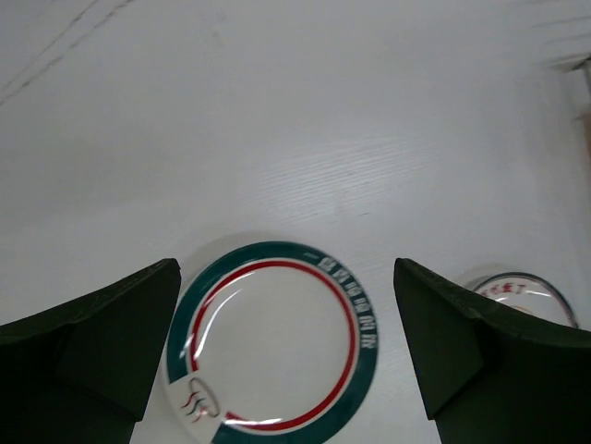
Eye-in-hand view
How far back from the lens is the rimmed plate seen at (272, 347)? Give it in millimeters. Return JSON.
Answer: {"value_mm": 342}
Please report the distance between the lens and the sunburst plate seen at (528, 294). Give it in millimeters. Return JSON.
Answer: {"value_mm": 405}
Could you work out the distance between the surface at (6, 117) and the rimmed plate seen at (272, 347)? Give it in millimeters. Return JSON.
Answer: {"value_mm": 312}
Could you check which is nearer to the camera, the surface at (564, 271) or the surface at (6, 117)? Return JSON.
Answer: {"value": "surface at (6, 117)"}
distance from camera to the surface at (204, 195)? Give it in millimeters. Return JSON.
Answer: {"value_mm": 342}
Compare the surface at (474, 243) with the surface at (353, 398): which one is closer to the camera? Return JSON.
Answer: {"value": "surface at (353, 398)"}
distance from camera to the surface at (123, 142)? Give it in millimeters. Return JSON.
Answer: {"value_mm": 329}
